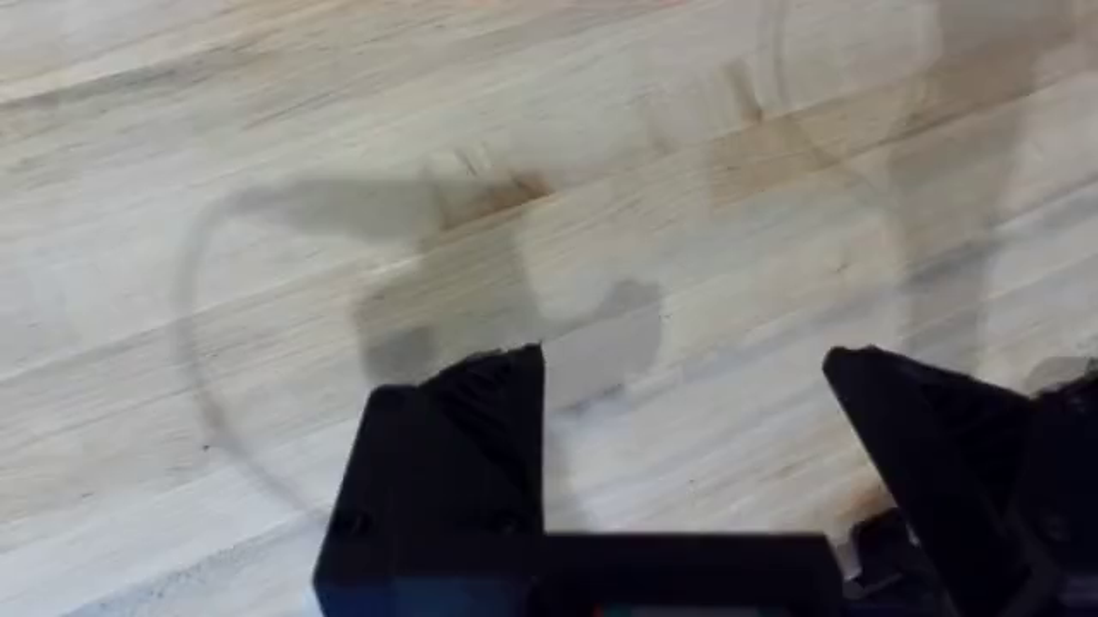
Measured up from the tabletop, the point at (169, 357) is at 0.0 centimeters.
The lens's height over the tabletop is 40.2 centimeters.
